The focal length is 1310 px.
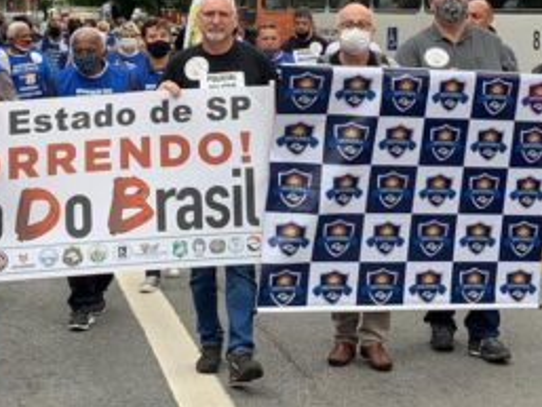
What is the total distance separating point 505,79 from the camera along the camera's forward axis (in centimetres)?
636

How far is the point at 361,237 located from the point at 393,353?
83 centimetres

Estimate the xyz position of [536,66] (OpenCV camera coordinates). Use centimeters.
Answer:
(311, -160, 1525)

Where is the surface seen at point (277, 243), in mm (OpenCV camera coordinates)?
(31, 186, 6219)

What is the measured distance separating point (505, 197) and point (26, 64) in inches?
160

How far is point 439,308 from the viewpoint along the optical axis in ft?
21.4

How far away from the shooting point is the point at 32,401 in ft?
19.8

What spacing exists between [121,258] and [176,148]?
577mm

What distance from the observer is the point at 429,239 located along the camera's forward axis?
641cm

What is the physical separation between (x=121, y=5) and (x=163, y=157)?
39024 mm

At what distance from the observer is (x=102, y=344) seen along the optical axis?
7119mm

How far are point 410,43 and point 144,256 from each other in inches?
72.8

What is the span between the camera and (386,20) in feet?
62.9

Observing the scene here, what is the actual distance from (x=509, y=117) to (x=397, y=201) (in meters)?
0.70

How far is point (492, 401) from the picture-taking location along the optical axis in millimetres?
5948

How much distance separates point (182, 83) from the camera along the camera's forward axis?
632 cm

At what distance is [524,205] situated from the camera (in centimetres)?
651

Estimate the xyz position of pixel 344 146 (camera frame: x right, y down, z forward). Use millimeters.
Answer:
(351, -271, 6224)
